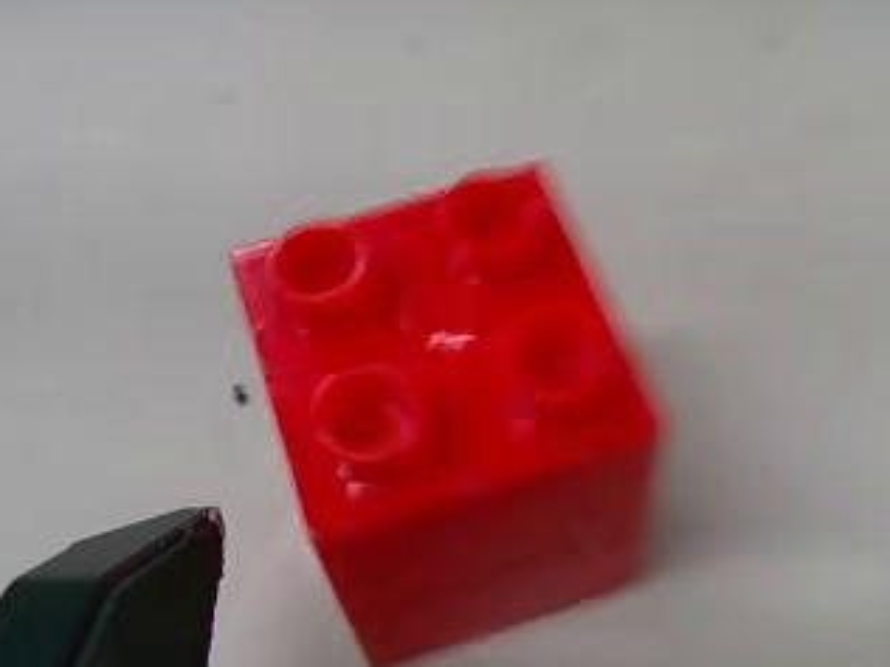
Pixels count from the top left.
- How long is the red cube near 443,409 in reality?
- 4.4 centimetres.
- From this photo, how wide is the red cube near 443,409?
- 3.0 centimetres.
- Distance of the red cube near 443,409 from the lens?
- 9.4 centimetres.
